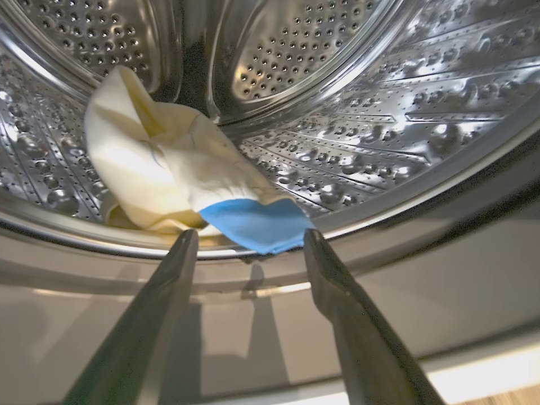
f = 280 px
Input: How far away does the surface at (62,262) sit from the point where this was shot?
Output: Approx. 13.5 cm
Input: Distance of the surface at (295,353) from the lens?
Output: Approx. 13.6 cm
Input: depth of the surface at (512,190)
Output: Approx. 12.5 cm
Input: Estimate depth: the surface at (532,136).
Output: Approx. 12.0 cm
Input: Depth of the surface at (22,243) from the viewer?
Output: Approx. 13.2 cm
